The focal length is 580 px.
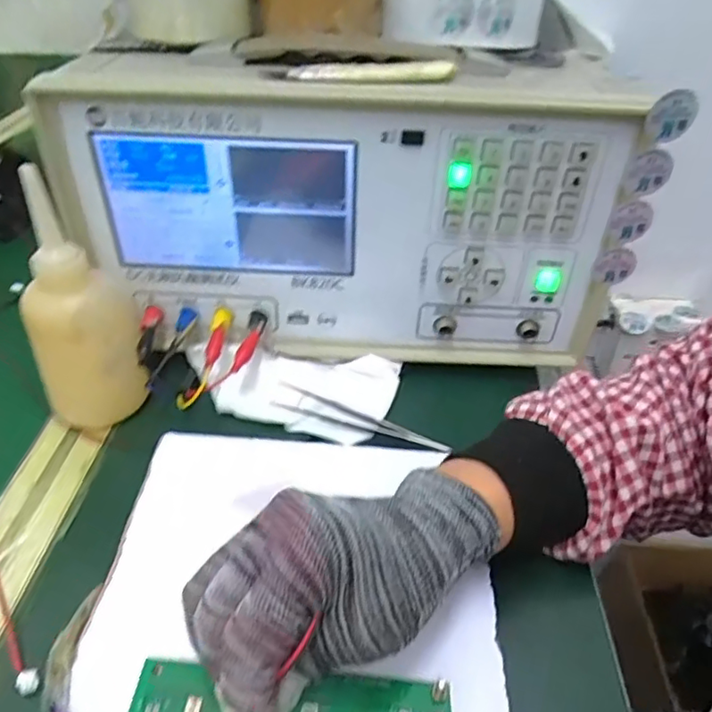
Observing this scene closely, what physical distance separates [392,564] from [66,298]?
0.239 meters

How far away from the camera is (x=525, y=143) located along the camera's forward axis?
334mm

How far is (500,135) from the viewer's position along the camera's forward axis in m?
0.330

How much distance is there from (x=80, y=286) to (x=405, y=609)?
0.253 meters

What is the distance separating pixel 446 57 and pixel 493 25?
0.043 meters

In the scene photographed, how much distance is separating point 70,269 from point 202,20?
18.8 centimetres

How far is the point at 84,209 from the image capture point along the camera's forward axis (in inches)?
14.56

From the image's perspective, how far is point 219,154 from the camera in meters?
0.347

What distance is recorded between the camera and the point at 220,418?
398mm

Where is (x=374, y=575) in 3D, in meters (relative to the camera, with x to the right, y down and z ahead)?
(0.007, 0.086, 0.228)

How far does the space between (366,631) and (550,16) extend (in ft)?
1.456

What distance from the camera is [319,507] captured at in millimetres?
231

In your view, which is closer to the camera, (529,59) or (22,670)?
(22,670)

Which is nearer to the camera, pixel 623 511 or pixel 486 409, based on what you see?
pixel 623 511

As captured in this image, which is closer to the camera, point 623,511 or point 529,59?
point 623,511

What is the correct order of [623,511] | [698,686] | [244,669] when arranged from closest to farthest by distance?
[244,669] < [623,511] < [698,686]

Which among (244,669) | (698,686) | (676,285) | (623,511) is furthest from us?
(698,686)

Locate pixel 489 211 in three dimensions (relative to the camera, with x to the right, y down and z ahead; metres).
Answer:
(0.082, -0.089, 0.359)

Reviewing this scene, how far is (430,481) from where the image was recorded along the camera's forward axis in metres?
0.283

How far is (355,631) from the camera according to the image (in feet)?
0.729

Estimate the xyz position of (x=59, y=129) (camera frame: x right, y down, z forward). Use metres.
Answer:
(-0.172, -0.131, 0.337)

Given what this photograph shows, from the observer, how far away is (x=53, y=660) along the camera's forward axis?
0.847 ft

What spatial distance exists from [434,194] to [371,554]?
231 mm
